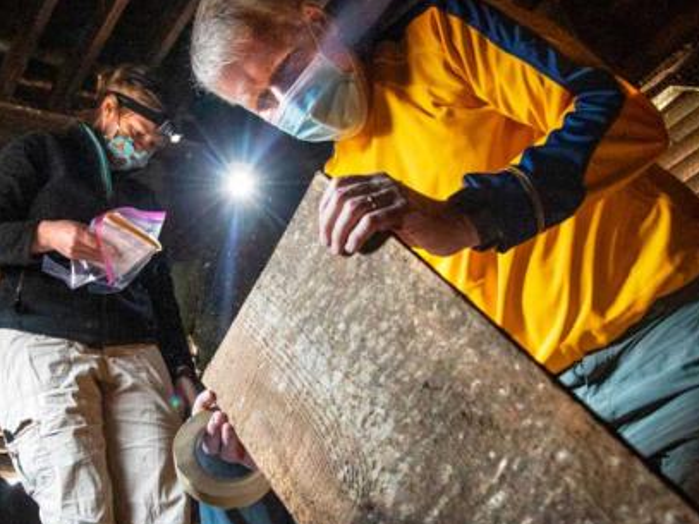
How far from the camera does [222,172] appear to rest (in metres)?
5.12

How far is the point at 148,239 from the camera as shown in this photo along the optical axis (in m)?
2.81

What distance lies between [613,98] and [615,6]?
307cm

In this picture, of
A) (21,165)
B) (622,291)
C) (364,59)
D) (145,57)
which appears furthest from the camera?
(145,57)

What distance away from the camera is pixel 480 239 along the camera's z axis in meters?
1.31

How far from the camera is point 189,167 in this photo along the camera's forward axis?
510 centimetres

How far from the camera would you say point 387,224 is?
1.26 metres

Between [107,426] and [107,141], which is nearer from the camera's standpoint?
[107,426]

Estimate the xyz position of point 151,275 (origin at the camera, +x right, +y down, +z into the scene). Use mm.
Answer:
(-1035, 72, 3321)

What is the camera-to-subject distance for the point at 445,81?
1823 mm

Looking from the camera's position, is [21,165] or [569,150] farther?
[21,165]

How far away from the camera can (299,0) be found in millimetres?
2153

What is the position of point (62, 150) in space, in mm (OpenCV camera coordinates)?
(-1456, -568, 3204)

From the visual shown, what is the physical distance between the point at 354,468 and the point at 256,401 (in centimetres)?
42

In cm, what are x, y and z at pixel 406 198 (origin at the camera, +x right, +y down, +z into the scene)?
(11, -12, 128)

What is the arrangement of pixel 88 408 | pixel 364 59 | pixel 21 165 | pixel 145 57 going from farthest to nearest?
pixel 145 57
pixel 21 165
pixel 88 408
pixel 364 59

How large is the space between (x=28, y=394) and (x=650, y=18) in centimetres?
392

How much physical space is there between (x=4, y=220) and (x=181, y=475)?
170 cm

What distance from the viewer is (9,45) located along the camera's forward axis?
4.47 meters

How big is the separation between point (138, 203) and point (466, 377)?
270 cm

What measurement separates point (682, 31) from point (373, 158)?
2838 millimetres

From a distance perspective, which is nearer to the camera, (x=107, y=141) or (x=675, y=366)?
(x=675, y=366)

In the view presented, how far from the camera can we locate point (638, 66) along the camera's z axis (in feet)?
13.6
